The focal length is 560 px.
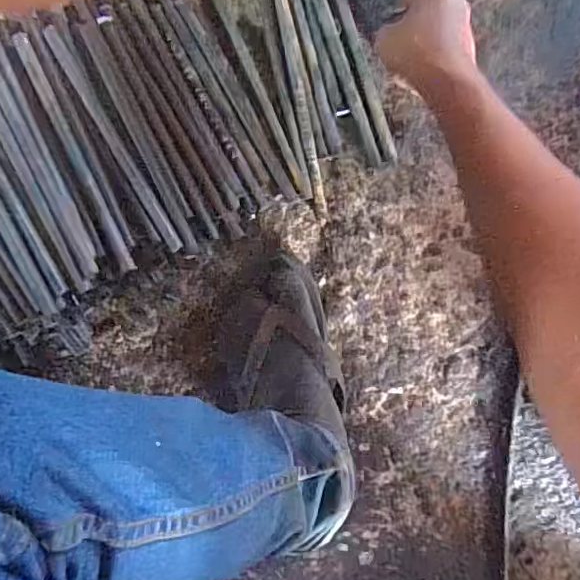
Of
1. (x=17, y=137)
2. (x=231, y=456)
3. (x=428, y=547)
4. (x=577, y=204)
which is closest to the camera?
(x=577, y=204)

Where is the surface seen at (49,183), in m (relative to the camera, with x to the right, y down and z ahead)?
(-0.191, -0.085, 0.448)

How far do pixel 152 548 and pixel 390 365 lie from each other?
35.5 cm

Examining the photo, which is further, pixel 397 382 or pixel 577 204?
pixel 397 382

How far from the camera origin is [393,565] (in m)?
0.58

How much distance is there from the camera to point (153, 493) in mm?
250

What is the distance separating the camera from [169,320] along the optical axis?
22.13 inches

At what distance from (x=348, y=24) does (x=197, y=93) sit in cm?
15.4

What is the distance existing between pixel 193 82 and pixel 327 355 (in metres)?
0.28

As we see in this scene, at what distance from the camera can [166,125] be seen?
1.600ft

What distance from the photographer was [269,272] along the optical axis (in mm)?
539

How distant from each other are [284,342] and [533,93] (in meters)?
0.33

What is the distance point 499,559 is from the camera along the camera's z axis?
0.58 m

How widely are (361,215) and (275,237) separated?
0.283ft

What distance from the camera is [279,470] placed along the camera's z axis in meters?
0.37

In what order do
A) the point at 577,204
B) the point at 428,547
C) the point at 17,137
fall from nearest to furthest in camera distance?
the point at 577,204 < the point at 17,137 < the point at 428,547

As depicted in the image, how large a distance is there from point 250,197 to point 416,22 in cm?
19.9

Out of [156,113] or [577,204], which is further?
[156,113]

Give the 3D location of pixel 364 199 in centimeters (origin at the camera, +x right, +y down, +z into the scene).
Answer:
(7.2, -8.8, 54.6)

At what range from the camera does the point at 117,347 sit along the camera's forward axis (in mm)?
565

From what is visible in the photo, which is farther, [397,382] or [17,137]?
[397,382]

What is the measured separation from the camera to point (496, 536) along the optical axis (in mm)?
578

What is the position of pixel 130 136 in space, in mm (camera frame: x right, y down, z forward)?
(-133, -128, 471)
